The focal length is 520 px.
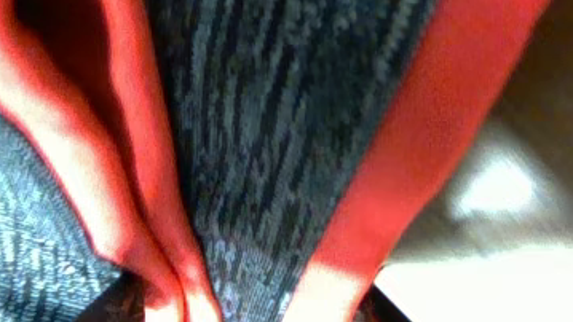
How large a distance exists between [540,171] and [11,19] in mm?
82

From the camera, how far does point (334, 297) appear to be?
87 mm

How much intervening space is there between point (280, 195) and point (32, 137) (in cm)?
4.0

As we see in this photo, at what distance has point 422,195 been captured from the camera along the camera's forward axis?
0.259ft

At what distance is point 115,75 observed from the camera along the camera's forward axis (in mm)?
76

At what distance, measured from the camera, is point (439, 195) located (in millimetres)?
92

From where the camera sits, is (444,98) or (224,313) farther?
(224,313)

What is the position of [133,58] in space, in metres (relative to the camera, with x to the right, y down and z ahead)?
(-0.023, -0.015, 0.075)

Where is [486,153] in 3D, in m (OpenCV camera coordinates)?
(0.031, -0.001, 0.085)

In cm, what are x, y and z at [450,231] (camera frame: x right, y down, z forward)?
(2.9, 1.2, 9.5)

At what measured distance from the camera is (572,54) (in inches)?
2.85

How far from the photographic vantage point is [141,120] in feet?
0.26

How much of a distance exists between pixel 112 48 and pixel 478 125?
0.05 metres

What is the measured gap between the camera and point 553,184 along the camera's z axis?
0.08 meters

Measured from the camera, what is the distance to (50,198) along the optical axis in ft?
0.29

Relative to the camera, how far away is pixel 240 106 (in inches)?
3.17

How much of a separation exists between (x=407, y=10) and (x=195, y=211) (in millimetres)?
47

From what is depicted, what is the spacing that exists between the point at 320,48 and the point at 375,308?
4.0 cm

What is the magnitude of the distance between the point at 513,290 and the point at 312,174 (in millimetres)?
44

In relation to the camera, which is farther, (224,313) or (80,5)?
(224,313)
